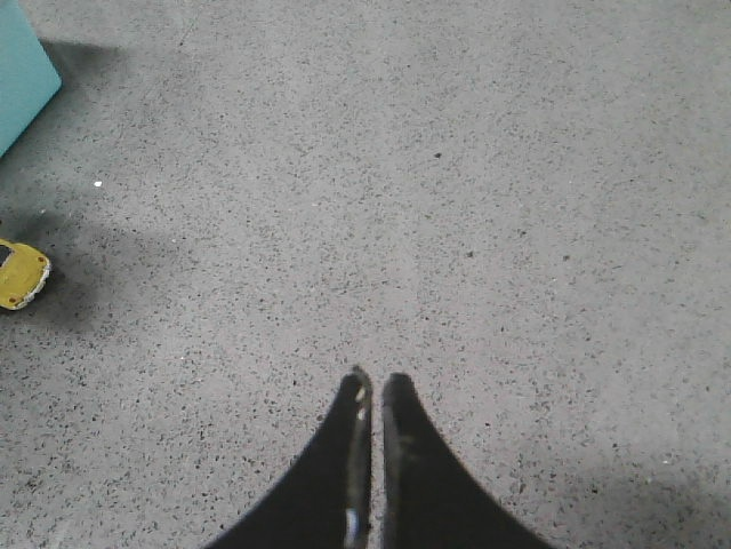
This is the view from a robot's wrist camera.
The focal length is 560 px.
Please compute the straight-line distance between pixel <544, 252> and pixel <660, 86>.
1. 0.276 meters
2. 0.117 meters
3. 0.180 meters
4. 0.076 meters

3

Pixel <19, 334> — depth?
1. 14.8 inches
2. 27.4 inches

1

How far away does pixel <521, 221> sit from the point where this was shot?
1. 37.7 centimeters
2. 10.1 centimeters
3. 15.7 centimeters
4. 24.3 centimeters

1

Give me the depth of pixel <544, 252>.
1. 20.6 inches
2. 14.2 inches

2

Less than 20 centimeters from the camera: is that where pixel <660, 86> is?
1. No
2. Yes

1

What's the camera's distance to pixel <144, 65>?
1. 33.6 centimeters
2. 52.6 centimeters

2

